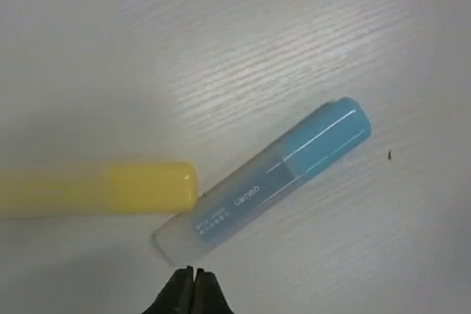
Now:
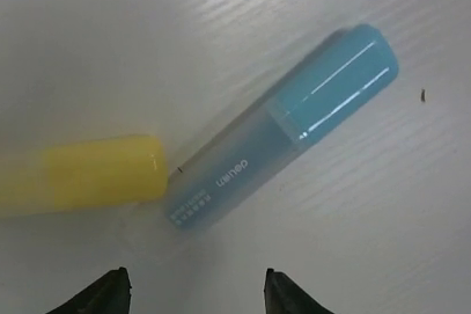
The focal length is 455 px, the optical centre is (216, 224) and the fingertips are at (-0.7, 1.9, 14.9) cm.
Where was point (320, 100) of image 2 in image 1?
[315, 148]
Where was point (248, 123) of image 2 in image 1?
[261, 160]
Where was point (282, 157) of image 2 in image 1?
[286, 187]
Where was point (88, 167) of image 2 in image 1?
[139, 179]
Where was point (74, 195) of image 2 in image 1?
[125, 200]
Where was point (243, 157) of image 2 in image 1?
[256, 184]
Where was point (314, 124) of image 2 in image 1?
[311, 166]
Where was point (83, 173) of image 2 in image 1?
[135, 183]
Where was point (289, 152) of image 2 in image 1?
[292, 184]
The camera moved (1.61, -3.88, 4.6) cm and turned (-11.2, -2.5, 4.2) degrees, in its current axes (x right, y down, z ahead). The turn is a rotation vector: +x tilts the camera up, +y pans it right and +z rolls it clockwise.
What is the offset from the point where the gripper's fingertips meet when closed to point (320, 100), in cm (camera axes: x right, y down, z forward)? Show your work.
Match in image 1: (315, 148)
Lens distortion: small
Corrected for the turn = (315, 148) rotated by (11.2, 2.5, -4.2) degrees = (333, 42)
Parallax in y = 42 - 100 = -58 px
Pixels from centre = 42 - 224 = -182 px
Depth = (focal length * move down - pixels from centre * move ahead) / parallax = (455 * (-3.88) - (-182) * 4.6) / (-58) = (-1765.4 - (-837.2)) / (-58) = -928.2 / (-58) = 16.0 cm
Right of the camera = (x - centre x) * depth / focal length = (320 - 216) * 16.0 / 455 = 3.7 cm
Down from the camera = (y - centre y) * depth / focal length = (100 - 224) * 16.0 / 455 = -4.4 cm
From the fingertips = (right, down, depth) - fingertips = (3.7, -4.4, 16.0) - (-0.7, 1.9, 14.9) = (4.4, -6.3, 1.1) cm
Between the fingers? no
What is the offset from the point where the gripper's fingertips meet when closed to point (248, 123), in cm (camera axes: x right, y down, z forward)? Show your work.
Match in image 1: (261, 160)
Lens distortion: small
Corrected for the turn = (261, 160) rotated by (11.2, 2.5, -4.2) degrees = (275, 61)
Parallax in y = 61 - 123 = -62 px
Pixels from centre = 61 - 224 = -163 px
Depth = (focal length * move down - pixels from centre * move ahead) / parallax = (455 * (-3.88) - (-163) * 4.6) / (-62) = (-1765.4 - (-749.8)) / (-62) = -1015.6 / (-62) = 16.4 cm
Right of the camera = (x - centre x) * depth / focal length = (248 - 216) * 16.4 / 455 = 1.2 cm
Down from the camera = (y - centre y) * depth / focal length = (123 - 224) * 16.4 / 455 = -3.6 cm
From the fingertips = (right, down, depth) - fingertips = (1.2, -3.6, 16.4) - (-0.7, 1.9, 14.9) = (1.9, -5.5, 1.5) cm
Between the fingers? no
